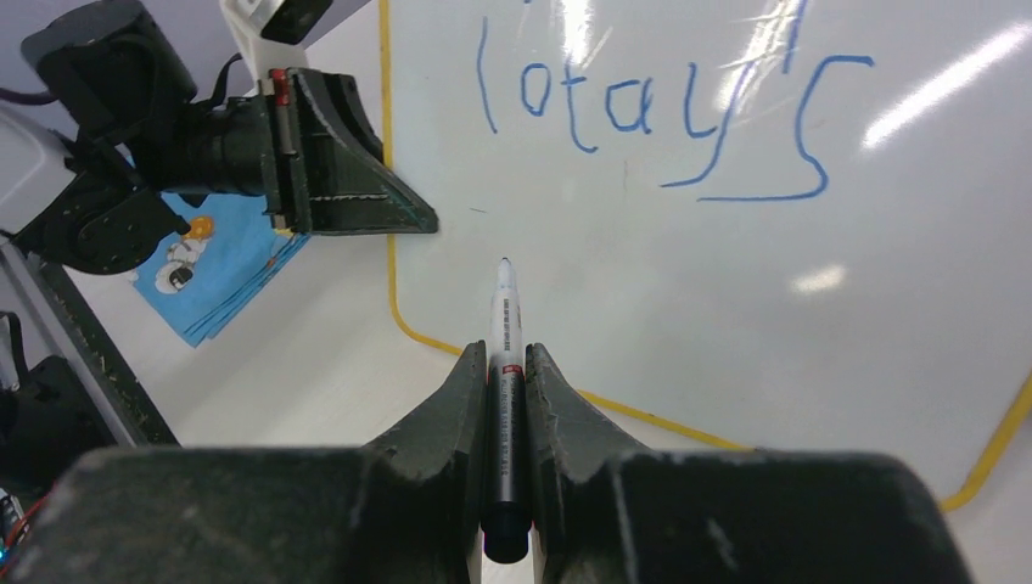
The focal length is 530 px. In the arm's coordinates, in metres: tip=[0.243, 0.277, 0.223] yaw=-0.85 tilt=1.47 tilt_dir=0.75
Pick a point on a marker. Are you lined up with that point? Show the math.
Marker: at (505, 310)
Going straight down, the gripper lands at: (507, 353)
Gap right in the image ≈ -0.004 m
Gap up in the image ≈ 0.024 m
Image right, in the arm's axes = (cos(yaw), sin(yaw)) = (cos(-0.85), sin(-0.85)) = (0.660, -0.751)
Image up, in the arm's axes = (-sin(yaw), cos(yaw)) = (0.751, 0.660)
Move = gap right × image right + gap up × image up = -0.004 × (0.660, -0.751) + 0.024 × (0.751, 0.660) = (0.015, 0.019) m
Target = tip + move = (0.243, 0.277) + (0.015, 0.019) = (0.258, 0.296) m
Distance to move = √(0.015² + 0.019²) = 0.024 m
Lined up (within 0.02 m)? 0.024 ≥ 0.02, so no
